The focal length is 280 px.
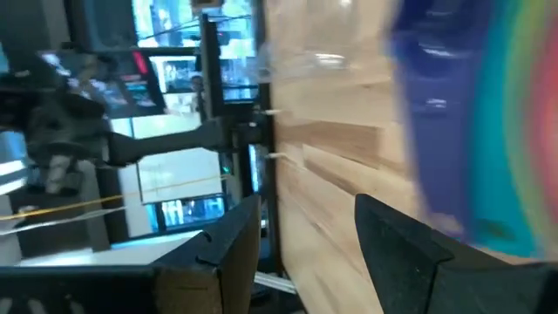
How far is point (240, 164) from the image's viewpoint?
107.6 cm

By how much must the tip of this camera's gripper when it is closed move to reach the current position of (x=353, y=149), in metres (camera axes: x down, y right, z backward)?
(-0.028, 0.071, -0.224)

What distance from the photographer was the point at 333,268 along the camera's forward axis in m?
0.434

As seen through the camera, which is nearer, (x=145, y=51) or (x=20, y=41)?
(x=145, y=51)

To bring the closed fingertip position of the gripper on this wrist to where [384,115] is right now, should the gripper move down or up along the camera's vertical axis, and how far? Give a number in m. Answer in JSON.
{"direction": "up", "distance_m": 0.059}

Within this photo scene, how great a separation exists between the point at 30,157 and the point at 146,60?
0.827 metres

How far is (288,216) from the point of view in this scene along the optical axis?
671 mm

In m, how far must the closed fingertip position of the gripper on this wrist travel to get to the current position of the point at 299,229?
0.501

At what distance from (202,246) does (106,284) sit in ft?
0.101

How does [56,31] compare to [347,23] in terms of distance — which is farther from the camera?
[56,31]

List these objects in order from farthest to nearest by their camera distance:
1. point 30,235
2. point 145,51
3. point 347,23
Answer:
1. point 30,235
2. point 145,51
3. point 347,23

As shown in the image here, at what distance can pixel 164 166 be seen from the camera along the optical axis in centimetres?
316.4

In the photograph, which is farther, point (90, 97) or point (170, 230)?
point (170, 230)

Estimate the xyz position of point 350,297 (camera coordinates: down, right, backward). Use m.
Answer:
(0.190, 0.090, -0.382)

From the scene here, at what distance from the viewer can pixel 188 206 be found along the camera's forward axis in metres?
3.447

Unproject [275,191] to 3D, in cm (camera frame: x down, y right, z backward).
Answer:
(9.0, -2.3, -75.7)

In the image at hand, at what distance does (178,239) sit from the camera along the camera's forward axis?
3516 millimetres

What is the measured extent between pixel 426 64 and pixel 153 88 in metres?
1.281

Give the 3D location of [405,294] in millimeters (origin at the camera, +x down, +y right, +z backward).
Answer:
(34, 30, -70)

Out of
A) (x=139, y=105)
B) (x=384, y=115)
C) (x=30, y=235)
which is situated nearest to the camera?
(x=384, y=115)

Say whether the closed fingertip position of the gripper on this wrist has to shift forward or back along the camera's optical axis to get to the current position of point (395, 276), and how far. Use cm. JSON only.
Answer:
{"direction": "back", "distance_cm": 3.4}

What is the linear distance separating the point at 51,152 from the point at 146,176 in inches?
122.39

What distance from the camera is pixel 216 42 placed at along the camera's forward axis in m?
1.039

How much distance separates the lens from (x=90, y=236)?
3330mm

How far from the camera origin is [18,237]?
10.412 feet

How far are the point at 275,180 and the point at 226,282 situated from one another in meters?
0.689

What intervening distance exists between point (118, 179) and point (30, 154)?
3326 mm
